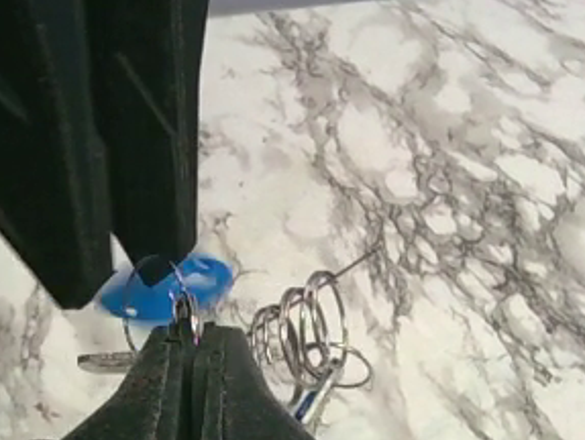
[request] Give me the range from the camera to the spot at pixel (x=155, y=43). Use millimeters. Reply in plain English.
[reply] The camera's distance to the spot at pixel (x=155, y=43) comes out to 161 millimetres.
[request] How far back from the lens is the spot at pixel (x=115, y=188) (millimeters)? Reply in plain English.
[reply] The distance from the camera to the spot at pixel (x=115, y=188) is 173 millimetres.
[request] Given the spot at pixel (x=100, y=94) and the spot at pixel (x=33, y=436), return the one farther from the camera. Reply in plain English.
[reply] When the spot at pixel (x=100, y=94) and the spot at pixel (x=33, y=436) are compared by camera distance, the farther is the spot at pixel (x=33, y=436).
[request] quick check: the spot at pixel (x=241, y=198) or the spot at pixel (x=555, y=119) closer to cam? Reply in plain English.
[reply] Measured from the camera, the closer of the spot at pixel (x=241, y=198) and the spot at pixel (x=555, y=119) is the spot at pixel (x=241, y=198).
